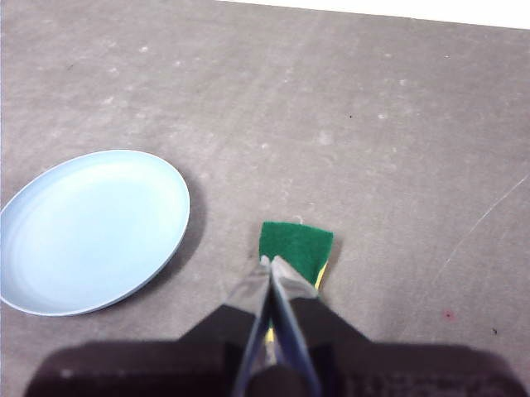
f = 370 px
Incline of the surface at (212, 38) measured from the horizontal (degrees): 0 degrees
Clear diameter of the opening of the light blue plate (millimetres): 185 mm
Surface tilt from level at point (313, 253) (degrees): 31 degrees
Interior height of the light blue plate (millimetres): 22 mm
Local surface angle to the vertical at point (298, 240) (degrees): 81 degrees
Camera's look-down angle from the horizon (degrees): 51 degrees
